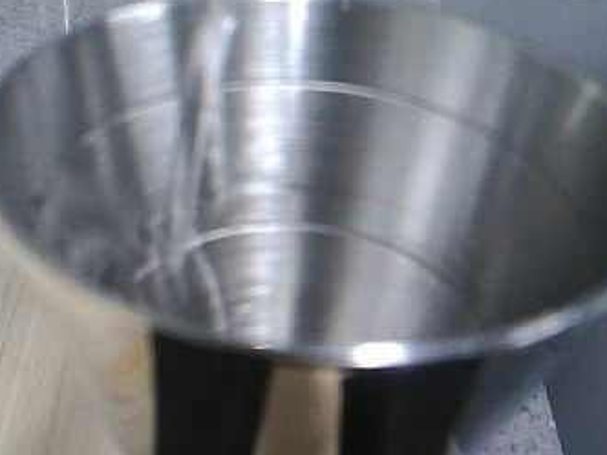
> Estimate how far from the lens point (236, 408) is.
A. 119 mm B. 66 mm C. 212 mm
B
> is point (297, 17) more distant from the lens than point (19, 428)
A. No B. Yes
A
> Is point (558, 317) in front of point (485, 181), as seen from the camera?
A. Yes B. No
A
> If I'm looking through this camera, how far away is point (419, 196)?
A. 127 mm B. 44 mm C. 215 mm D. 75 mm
A
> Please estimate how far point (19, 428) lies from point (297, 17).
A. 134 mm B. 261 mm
A
